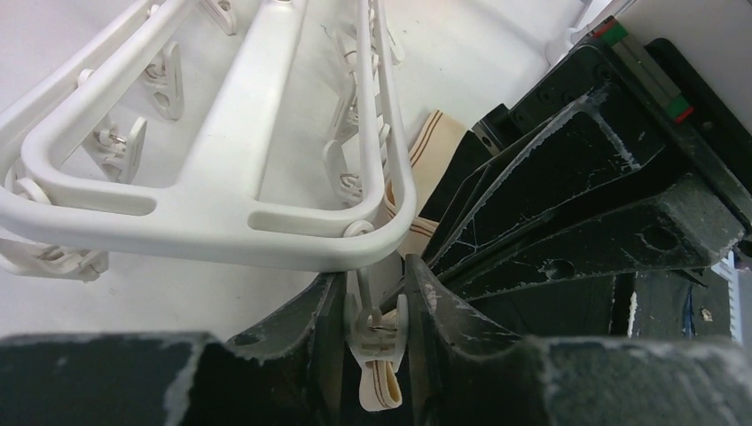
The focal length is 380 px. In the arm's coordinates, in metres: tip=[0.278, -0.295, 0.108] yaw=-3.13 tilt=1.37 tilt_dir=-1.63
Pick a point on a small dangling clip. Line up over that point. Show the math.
Small dangling clip: at (379, 330)
Going straight down, the gripper lands at: (377, 261)
Offset right in the image ~ 0.001 m
Offset up in the image ~ -0.026 m
Image right, in the arm's axes = (cos(yaw), sin(yaw)) = (cos(-3.13), sin(-3.13)) = (-1.000, -0.012)
Image up, in the arm's axes = (-sin(yaw), cos(yaw)) = (0.012, -1.000)
Move = offset right * image right + offset up * image up = 0.001 * (-1.000, -0.012) + (-0.026) * (0.012, -1.000) = (-0.001, 0.026) m
Goal = tip + move = (0.278, -0.295) + (-0.001, 0.026) = (0.277, -0.269) m
Length of the move = sqrt((-0.001)**2 + 0.026**2) = 0.026 m
Already lined up (within 0.02 m)? 0.026 >= 0.02, so no
